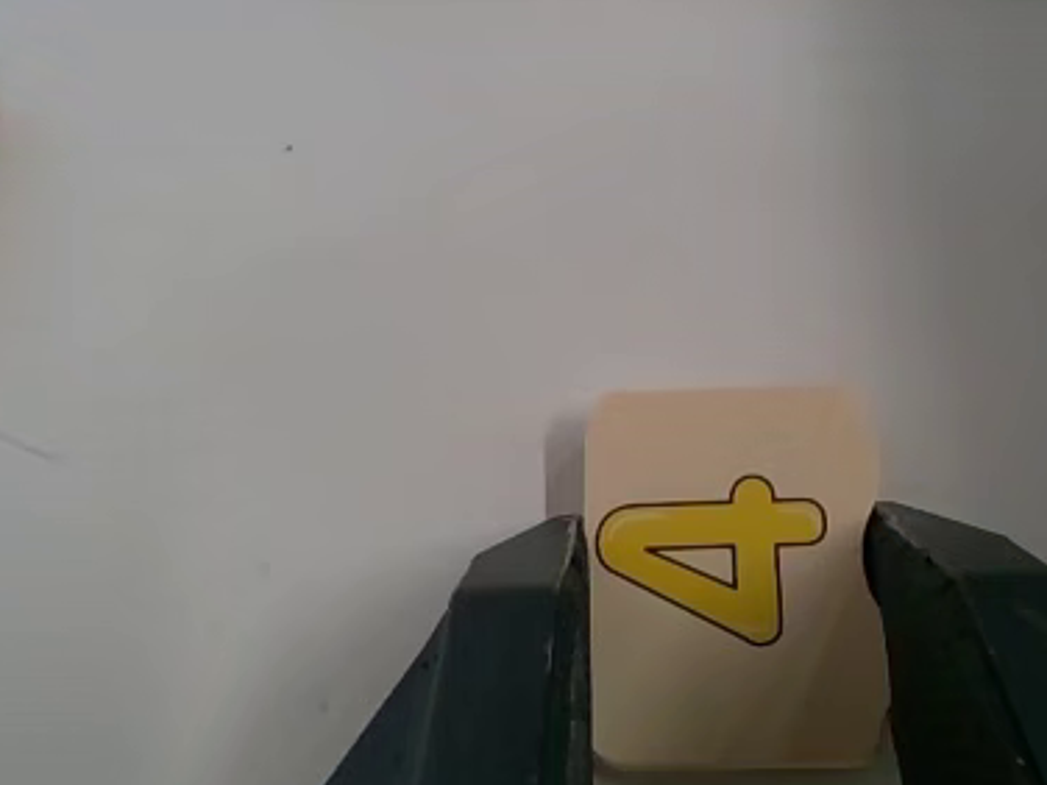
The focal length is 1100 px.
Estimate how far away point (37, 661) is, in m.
0.098
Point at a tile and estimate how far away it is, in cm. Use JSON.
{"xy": [728, 499], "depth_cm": 9.9}
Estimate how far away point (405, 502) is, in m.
0.105
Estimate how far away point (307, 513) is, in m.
0.105
